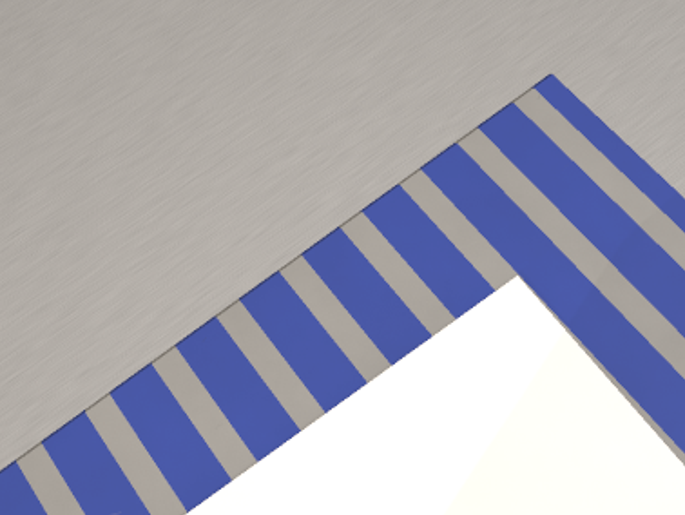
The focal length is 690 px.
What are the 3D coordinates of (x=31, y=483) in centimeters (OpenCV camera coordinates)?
(-14.1, 10.2, 29.6)

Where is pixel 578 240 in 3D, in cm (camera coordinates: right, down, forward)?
(11.2, -0.8, 33.7)

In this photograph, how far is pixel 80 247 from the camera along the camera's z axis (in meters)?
1.152

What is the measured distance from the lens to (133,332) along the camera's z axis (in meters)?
1.096

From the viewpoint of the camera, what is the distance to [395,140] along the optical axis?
122.1 cm

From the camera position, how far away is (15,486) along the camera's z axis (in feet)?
0.970

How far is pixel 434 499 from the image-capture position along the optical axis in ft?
0.958

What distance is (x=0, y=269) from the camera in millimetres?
1139

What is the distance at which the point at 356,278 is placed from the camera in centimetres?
33.1

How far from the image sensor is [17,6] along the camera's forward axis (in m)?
1.340

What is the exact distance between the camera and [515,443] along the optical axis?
0.301 metres

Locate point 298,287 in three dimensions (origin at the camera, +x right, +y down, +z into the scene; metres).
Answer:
(-0.022, 0.015, 0.330)
